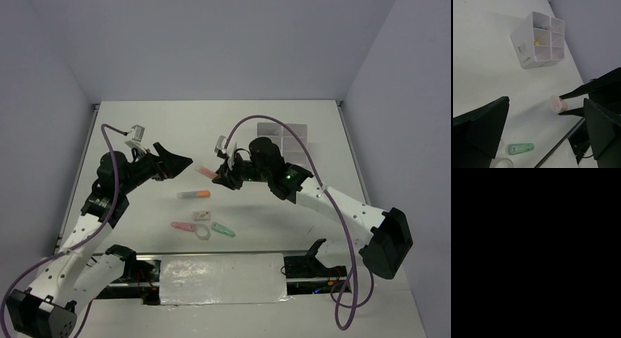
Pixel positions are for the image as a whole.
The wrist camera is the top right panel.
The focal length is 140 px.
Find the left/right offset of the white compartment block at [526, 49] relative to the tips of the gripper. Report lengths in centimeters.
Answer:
7.8 cm left
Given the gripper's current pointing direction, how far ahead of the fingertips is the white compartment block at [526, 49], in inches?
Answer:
about 12.2 in
